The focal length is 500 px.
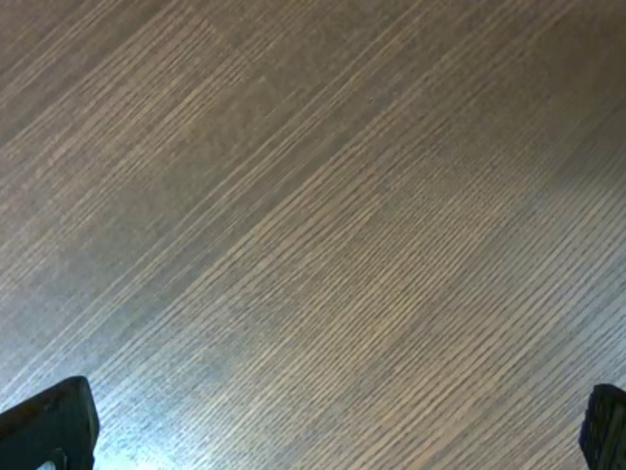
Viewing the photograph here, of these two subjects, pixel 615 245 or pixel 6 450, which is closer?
pixel 6 450

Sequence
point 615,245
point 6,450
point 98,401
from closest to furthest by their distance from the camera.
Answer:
point 6,450 → point 615,245 → point 98,401

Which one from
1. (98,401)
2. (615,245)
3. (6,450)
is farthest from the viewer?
(98,401)

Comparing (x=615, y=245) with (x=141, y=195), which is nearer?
(x=615, y=245)

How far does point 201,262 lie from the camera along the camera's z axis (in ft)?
0.846

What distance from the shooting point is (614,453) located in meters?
0.082

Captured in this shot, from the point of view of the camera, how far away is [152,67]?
26.5cm

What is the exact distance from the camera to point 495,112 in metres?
0.242

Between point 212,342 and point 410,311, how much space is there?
99mm

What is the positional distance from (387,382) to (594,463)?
0.521ft

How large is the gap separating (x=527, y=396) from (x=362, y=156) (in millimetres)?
141

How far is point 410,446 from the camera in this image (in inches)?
9.52

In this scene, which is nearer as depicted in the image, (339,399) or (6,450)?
(6,450)

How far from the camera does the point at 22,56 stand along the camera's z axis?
0.899ft

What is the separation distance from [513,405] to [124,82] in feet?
0.836

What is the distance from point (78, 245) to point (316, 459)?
16.2cm

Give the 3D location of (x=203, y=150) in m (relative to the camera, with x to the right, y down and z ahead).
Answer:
(-0.055, -0.043, 0.260)

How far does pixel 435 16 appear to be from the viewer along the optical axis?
247 mm

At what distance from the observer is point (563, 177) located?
236 mm

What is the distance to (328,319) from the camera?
9.79 inches

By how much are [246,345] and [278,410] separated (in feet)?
0.116

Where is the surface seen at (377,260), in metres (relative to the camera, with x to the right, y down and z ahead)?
(0.032, 0.012, 0.247)

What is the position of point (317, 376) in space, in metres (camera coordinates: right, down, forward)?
(0.003, 0.069, 0.248)
